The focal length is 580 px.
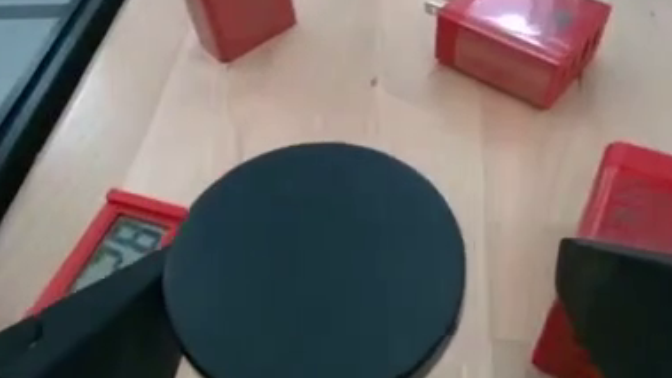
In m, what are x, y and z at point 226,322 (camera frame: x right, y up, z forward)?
(-0.015, -0.018, 0.080)

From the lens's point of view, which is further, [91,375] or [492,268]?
[492,268]

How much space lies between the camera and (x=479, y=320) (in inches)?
7.23

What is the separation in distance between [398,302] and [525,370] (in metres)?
0.112

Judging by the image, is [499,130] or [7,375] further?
[499,130]

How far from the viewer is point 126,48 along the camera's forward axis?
0.289m

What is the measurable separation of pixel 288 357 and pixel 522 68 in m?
0.185

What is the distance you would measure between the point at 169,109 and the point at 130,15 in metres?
0.084

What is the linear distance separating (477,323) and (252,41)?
0.168 m

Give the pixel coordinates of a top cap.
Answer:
[316, 275]

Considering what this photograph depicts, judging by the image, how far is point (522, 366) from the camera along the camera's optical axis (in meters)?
0.174

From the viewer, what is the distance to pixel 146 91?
0.268 m

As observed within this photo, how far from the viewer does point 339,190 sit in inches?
3.58

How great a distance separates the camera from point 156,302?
0.088m

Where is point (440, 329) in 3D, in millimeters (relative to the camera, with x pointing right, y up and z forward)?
(14, -18, 77)

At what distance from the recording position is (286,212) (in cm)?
9.0

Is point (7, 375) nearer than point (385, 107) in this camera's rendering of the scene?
Yes

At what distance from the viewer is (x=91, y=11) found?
1.013 ft
